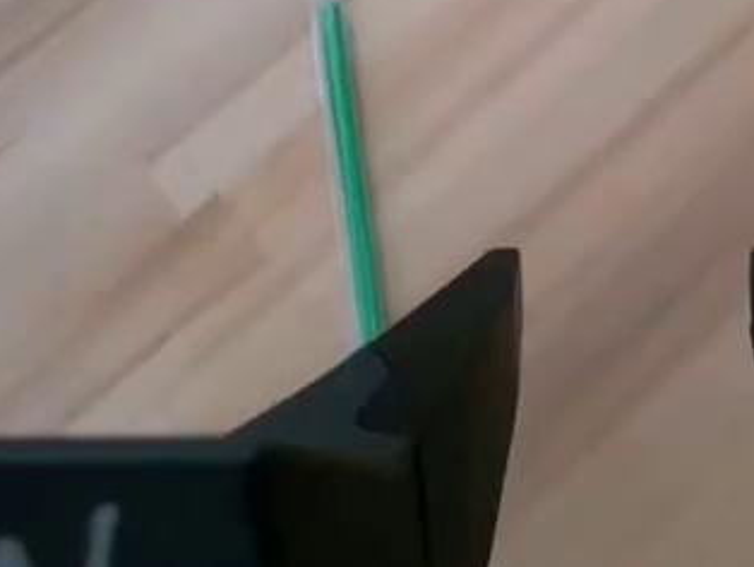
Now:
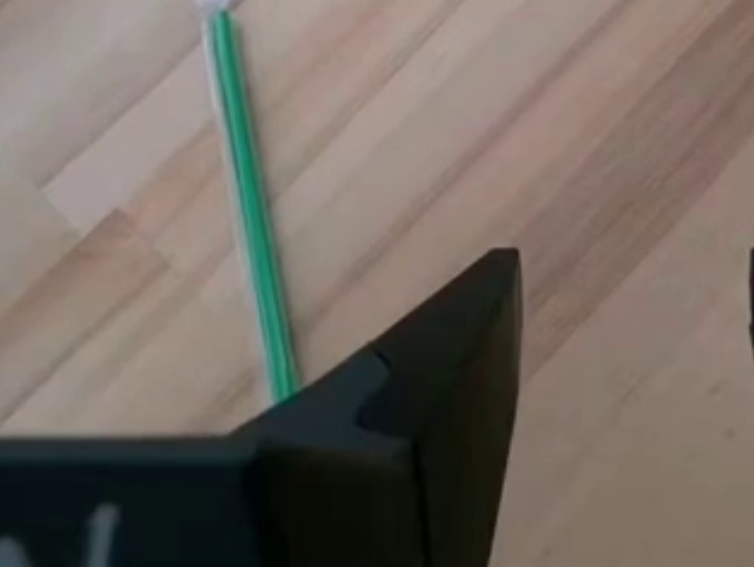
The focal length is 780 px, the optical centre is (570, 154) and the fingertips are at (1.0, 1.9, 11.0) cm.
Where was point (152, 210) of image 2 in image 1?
[257, 194]
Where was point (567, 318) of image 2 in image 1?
[687, 335]
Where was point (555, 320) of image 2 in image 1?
[674, 336]
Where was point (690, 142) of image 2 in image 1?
out of view
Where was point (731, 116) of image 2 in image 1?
out of view
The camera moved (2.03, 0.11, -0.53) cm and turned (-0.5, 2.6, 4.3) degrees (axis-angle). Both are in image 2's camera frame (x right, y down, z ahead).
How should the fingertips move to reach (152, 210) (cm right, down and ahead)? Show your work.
In image 1: (257, 194)
Lens distortion: small
With the camera's turn undone = (257, 194) rotated by (0.5, -2.6, -4.3) degrees = (219, 213)
Disparity in x = 219 - 152 = 67 px
Pixels from centre = 219 - 570 = -351 px
Depth = (focal length · move right - pixels from centre · move ahead) / disparity = (780 · 2.03 - (-351) · (-0.53)) / 67 = (1583.4 - 186.03) / 67 = 1397.37 / 67 = 20.9 cm
Right of the camera = (x - centre x) · depth / focal length = (152 - 570) · 20.9 / 780 = -11.2 cm
Down from the camera = (y - centre y) · depth / focal length = (210 - 154) · 20.9 / 780 = 1.5 cm
Offset = (right, down, depth) - fingertips = (-11.2, 1.5, 20.9) - (1.0, 1.9, 11.0) = (-12.2, -0.4, 9.9) cm
Would closing now pinch that exact spot? no
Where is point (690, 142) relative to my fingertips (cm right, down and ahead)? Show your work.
In image 1: out of view, so can't triangulate
Estimated depth ≈ 19.3 cm
Right of the camera = (x - centre x) · depth / focal length = (690 - 570) · 19.3 / 780 = 3.0 cm
Down from the camera = (y - centre y) · depth / focal length = (142 - 154) · 19.3 / 780 = -0.3 cm
Offset = (right, down, depth) - fingertips = (3.0, -0.3, 19.3) - (1.0, 1.9, 11.0) = (2.0, -2.2, 8.3) cm
Would closing now pinch that exact spot? no
